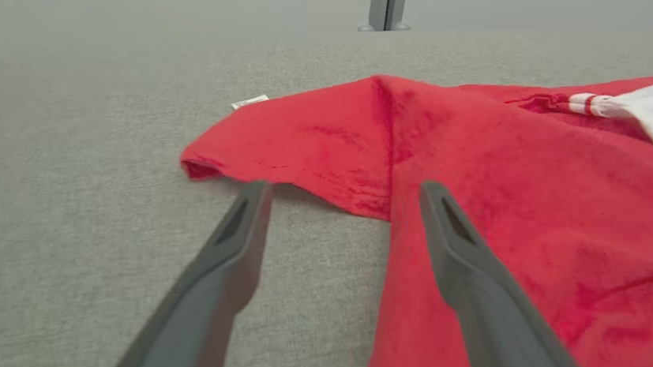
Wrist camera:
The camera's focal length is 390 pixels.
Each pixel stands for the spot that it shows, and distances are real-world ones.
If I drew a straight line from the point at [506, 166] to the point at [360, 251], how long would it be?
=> approx 8.6 centimetres
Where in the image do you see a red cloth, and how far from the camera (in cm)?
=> [563, 208], 18.6 centimetres
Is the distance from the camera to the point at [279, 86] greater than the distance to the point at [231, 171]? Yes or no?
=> yes
